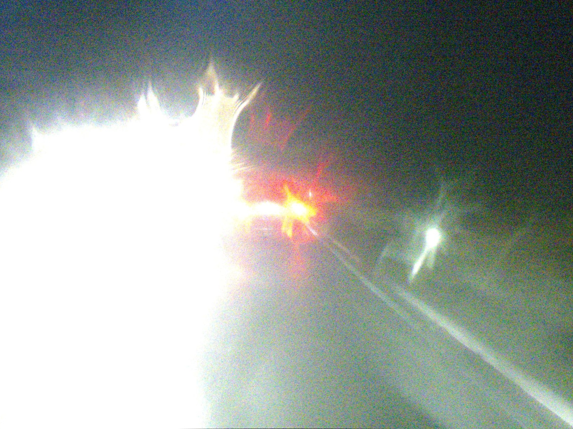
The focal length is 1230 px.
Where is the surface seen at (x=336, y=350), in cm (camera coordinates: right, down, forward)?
(45, 121, 1096)

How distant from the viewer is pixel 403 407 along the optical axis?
8.32 m

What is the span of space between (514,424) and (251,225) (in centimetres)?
2353

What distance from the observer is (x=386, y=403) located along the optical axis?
326 inches

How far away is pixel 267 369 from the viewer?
9.94 meters

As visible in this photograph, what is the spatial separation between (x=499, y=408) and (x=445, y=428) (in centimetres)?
61

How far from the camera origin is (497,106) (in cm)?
3558

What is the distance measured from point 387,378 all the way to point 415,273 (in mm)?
9317

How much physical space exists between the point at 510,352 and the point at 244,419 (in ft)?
10.9

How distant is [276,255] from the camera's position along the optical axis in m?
31.2

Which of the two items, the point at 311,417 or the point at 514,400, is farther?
the point at 514,400

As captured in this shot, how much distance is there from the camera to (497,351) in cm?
1109

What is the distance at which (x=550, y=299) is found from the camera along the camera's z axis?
15836mm

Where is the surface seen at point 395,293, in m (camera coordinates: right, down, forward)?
(1.51, 1.09, 17.04)

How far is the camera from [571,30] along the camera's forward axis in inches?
1246

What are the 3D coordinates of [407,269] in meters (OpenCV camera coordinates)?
(1.89, 0.85, 19.24)

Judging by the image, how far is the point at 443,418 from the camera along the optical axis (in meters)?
8.05

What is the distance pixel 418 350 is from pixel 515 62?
2612cm

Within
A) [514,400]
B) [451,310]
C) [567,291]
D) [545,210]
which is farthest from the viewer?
[545,210]

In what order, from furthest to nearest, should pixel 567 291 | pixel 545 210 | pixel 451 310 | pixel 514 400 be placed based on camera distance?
pixel 545 210
pixel 567 291
pixel 451 310
pixel 514 400

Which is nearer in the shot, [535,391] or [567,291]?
[535,391]

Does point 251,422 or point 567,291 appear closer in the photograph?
point 251,422

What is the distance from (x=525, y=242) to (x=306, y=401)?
644 inches
